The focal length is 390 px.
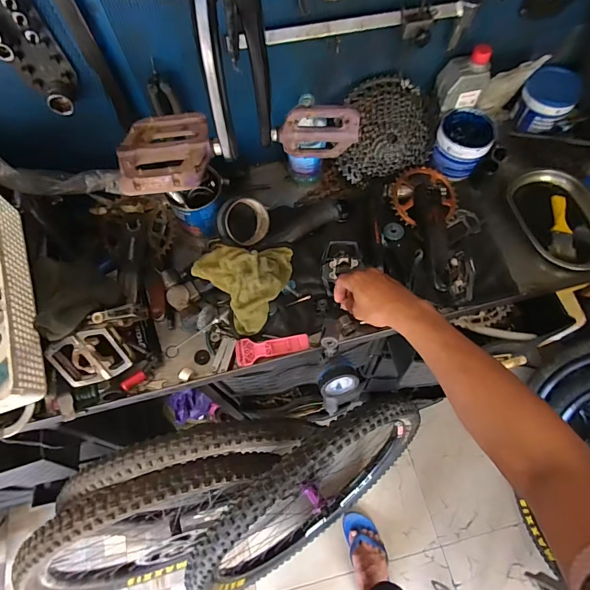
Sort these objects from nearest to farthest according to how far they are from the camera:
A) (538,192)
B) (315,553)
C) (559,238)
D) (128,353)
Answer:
(128,353) < (559,238) < (538,192) < (315,553)

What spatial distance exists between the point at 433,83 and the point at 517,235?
32.4cm

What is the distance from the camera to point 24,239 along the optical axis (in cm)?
58.3

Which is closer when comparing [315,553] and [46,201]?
[46,201]

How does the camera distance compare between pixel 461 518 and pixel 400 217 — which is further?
pixel 461 518

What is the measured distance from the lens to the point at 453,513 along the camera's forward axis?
1202 millimetres

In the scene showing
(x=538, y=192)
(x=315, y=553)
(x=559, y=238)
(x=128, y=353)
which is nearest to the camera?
(x=128, y=353)

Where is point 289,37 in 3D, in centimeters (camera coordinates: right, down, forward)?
(-0.8, -37.9, 58.0)

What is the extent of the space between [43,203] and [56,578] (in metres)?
0.839

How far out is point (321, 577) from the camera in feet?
3.752

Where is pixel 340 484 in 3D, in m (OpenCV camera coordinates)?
(0.145, 0.598, 1.213)

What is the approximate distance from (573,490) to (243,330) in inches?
18.05

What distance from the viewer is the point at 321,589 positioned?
113.0 cm

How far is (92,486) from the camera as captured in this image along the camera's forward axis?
0.748 metres

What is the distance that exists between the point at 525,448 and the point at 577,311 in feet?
2.874

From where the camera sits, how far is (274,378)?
2.575 feet

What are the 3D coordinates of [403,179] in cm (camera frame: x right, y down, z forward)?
(20.2, -21.5, 72.8)

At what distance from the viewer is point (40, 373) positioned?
52.0 centimetres

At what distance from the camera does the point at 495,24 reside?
2.129ft

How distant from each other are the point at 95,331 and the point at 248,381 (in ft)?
0.992

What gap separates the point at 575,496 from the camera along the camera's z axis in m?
0.307

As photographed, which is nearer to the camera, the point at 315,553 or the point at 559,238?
the point at 559,238

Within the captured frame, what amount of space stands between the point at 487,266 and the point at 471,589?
1045 millimetres
